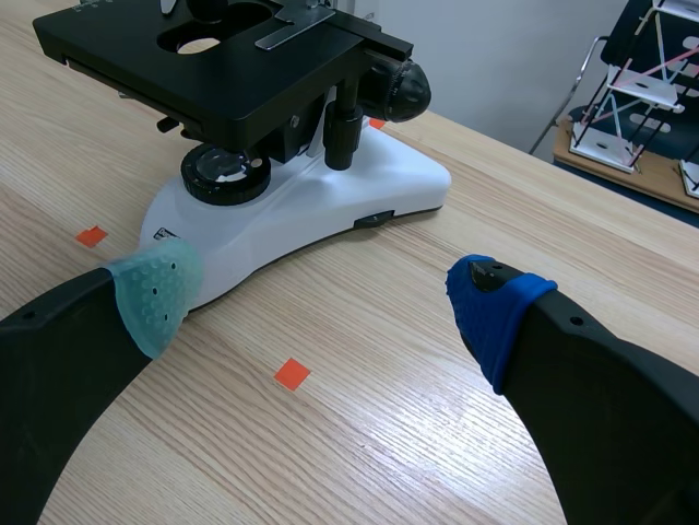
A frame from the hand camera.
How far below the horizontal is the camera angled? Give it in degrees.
50
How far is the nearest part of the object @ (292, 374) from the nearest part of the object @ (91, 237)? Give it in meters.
0.192
